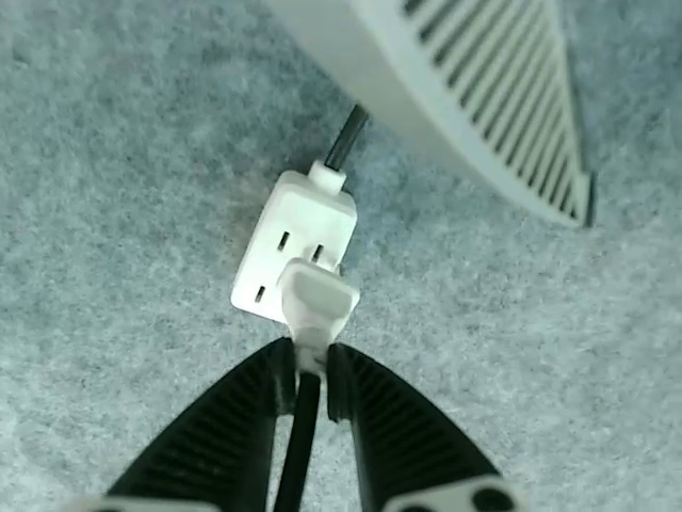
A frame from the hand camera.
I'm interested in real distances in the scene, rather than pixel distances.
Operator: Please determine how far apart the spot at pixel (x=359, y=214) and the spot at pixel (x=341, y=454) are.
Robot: 121 millimetres
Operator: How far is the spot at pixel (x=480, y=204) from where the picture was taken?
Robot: 176 millimetres
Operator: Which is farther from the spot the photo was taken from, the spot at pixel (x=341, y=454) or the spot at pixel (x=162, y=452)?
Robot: the spot at pixel (x=341, y=454)
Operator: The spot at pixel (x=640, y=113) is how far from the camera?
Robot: 165 millimetres
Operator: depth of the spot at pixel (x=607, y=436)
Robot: 237 millimetres
